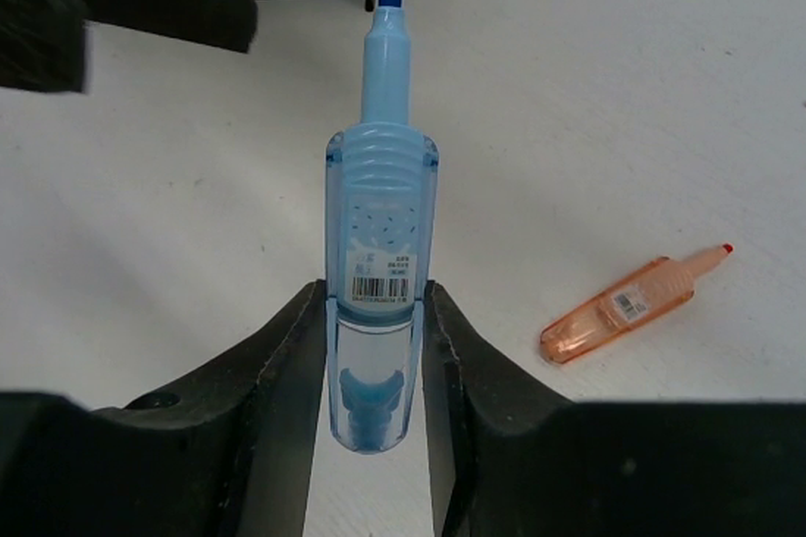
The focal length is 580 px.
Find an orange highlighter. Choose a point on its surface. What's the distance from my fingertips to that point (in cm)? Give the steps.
Where the fingertips would meet: pixel (375, 298), depth: about 14.9 cm
Orange highlighter: pixel (658, 288), depth: about 29.9 cm
Forward = object depth - fingertip depth = 29.9 - 14.9 = 15.0 cm
Right of the fingertips: about 14.1 cm
Down from the fingertips: about 1.2 cm
Straight-line distance = sqrt(forward^2 + right^2 + down^2) = sqrt(15.0^2 + 14.1^2 + 1.2^2) = 20.6 cm
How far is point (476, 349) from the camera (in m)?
0.10
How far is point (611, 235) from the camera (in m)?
0.33
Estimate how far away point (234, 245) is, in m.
0.35
